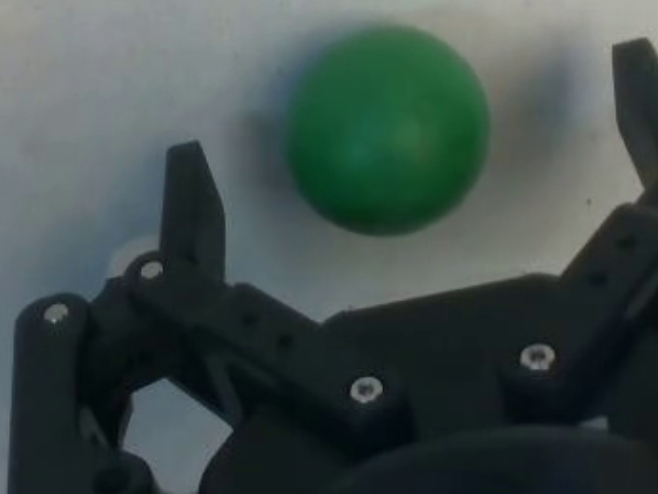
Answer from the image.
Q: What distance separates the green ball at (389, 127) from the camera?
(1) 5.4 centimetres
(2) 22.0 centimetres
(3) 11.0 centimetres
(4) 44.3 centimetres
A: (2)
Q: Let me know the depth of the point at (245, 171).
(1) 58.4 centimetres
(2) 26.8 centimetres
(3) 126.9 centimetres
(4) 275.9 centimetres
A: (2)
Q: Checking: how far is the point at (354, 90) from the green ball at (389, 127)?
A: 1.0 centimetres
Q: Please tell me whether the point at (339, 305) or the point at (64, 27) is farther from the camera.
(1) the point at (339, 305)
(2) the point at (64, 27)
A: (1)
Q: How much distance lies between the point at (205, 81) and the point at (102, 2), point to point?
(1) 0.5 centimetres
(2) 1.6 centimetres
(3) 0.9 centimetres
(4) 2.8 centimetres
A: (4)
